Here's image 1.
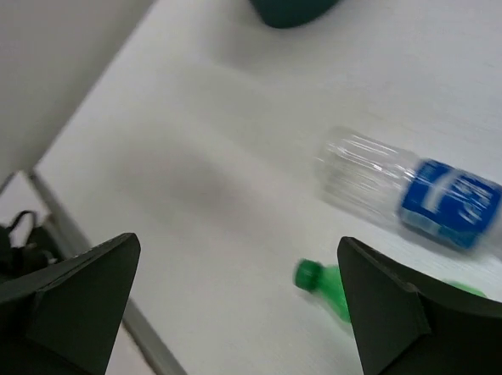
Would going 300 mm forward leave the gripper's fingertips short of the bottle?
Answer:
no
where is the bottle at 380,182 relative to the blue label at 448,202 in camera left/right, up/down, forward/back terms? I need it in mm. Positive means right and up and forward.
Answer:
[-22, 24, 92]
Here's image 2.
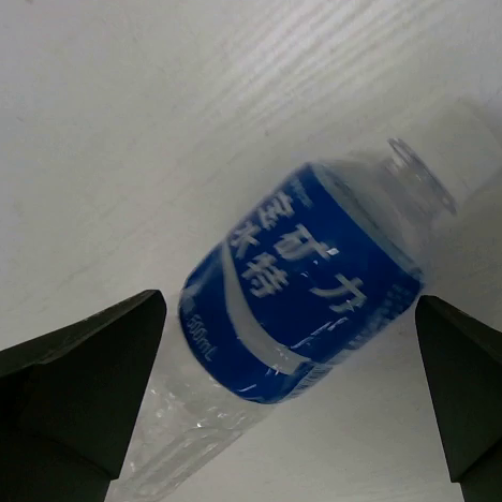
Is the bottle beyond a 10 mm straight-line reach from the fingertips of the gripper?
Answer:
yes
